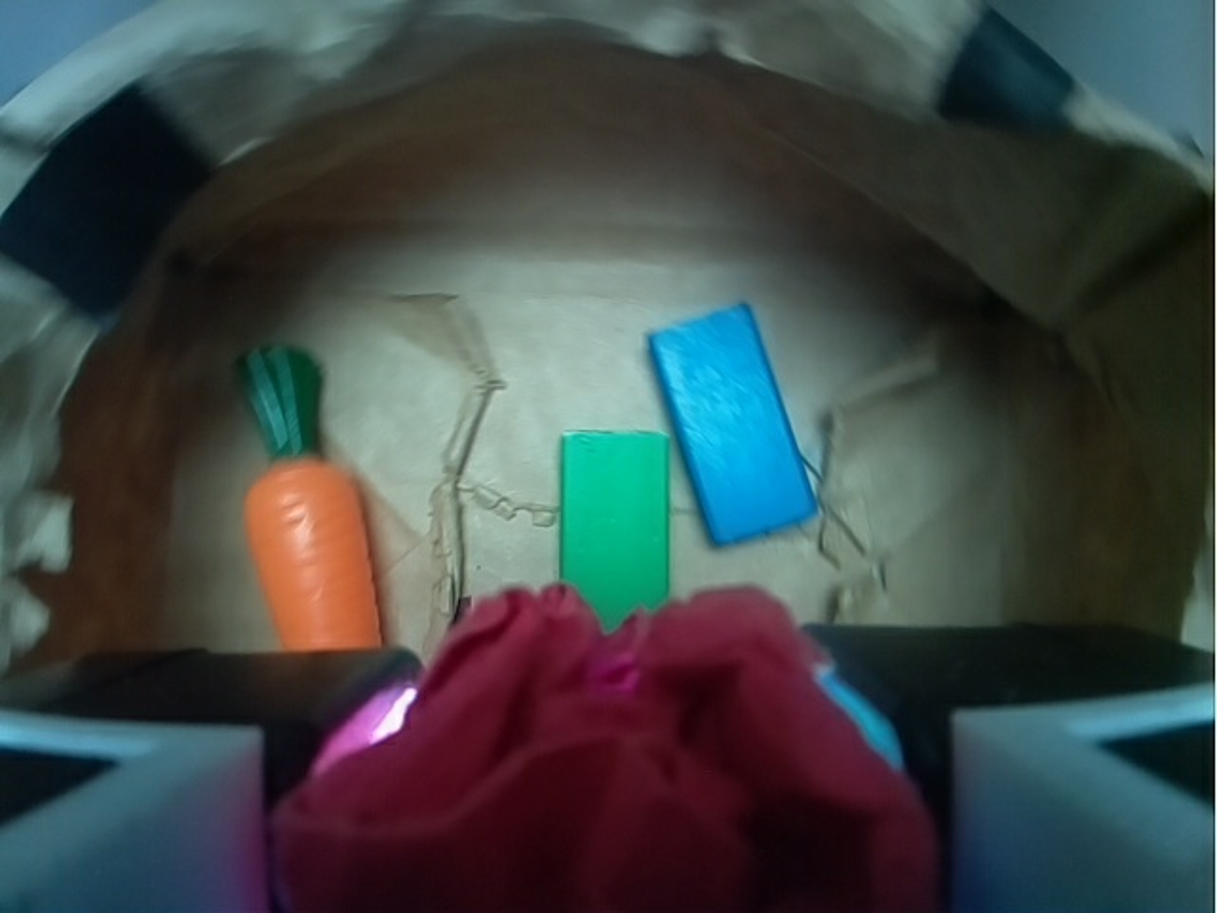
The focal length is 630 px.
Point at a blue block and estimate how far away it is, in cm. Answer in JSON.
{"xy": [733, 417], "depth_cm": 16.9}
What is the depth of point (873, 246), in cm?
18.0
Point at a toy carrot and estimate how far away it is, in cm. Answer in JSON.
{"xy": [314, 552], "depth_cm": 16.1}
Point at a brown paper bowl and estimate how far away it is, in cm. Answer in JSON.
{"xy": [571, 229], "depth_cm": 18.5}
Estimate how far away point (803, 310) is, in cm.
18.2
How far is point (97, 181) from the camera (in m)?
0.09
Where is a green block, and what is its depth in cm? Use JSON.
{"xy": [615, 514], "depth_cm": 16.8}
